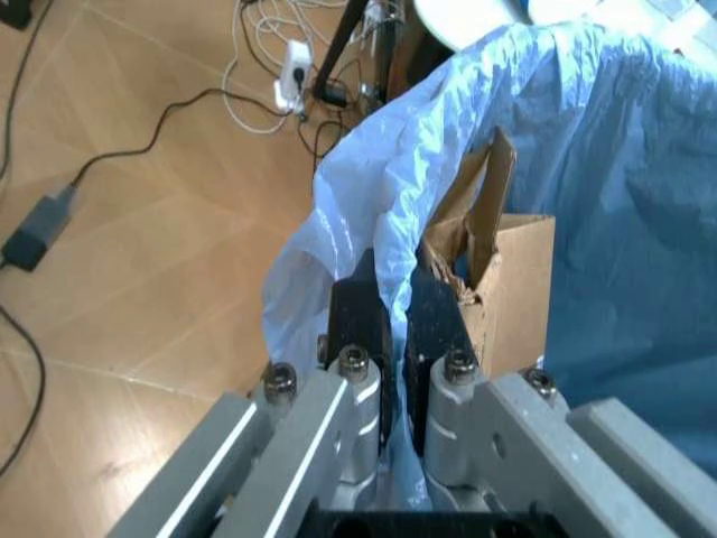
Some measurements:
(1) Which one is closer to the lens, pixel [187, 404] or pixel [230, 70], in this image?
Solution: Pixel [187, 404]
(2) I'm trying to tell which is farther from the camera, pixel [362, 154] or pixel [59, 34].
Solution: Pixel [59, 34]
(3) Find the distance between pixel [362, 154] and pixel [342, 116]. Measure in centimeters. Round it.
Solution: About 130 centimeters
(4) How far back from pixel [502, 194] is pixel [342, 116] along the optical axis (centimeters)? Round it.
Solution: About 123 centimeters
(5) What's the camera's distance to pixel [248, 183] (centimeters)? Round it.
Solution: About 108 centimeters
